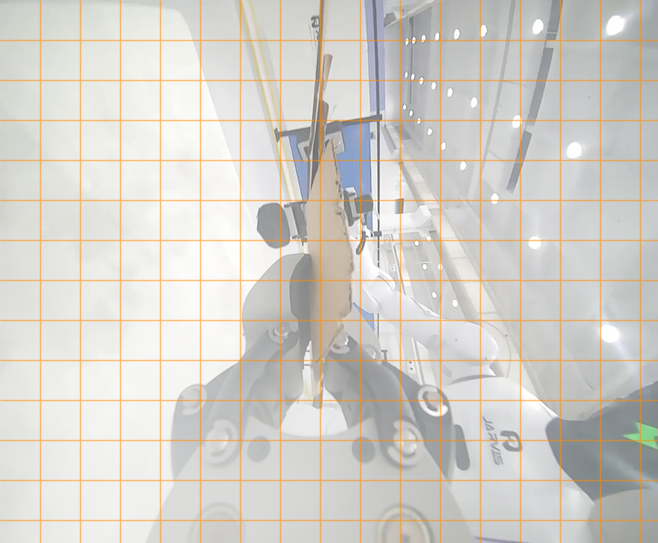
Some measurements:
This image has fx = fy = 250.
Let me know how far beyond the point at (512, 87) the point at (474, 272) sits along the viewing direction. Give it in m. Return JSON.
{"estimate_m": 1.40}
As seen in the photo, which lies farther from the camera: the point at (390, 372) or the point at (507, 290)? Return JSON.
{"estimate": "point at (507, 290)"}
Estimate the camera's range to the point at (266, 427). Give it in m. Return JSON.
{"estimate_m": 0.06}
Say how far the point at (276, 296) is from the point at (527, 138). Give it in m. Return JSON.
{"estimate_m": 5.42}
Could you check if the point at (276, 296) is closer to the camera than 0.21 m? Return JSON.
{"estimate": true}
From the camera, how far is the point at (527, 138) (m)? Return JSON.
{"estimate_m": 3.68}
